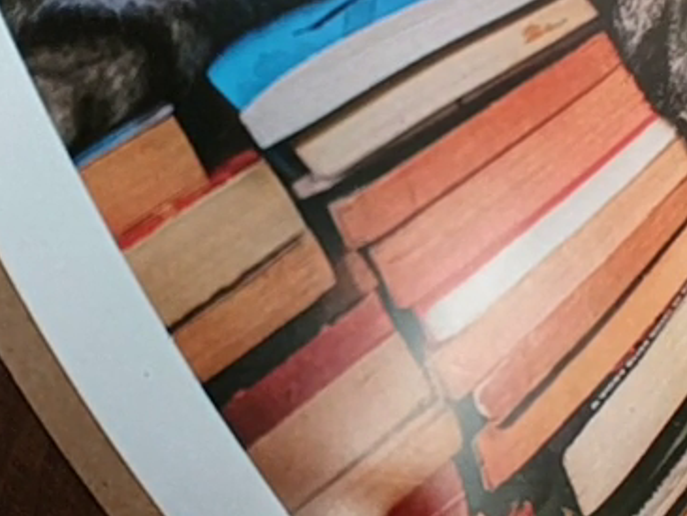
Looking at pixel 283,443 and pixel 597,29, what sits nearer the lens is pixel 283,443.
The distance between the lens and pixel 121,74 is 0.093m.
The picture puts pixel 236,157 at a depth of 0.099m.
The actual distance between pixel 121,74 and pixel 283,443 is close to 0.064m.
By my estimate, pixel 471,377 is 0.112m from the camera.
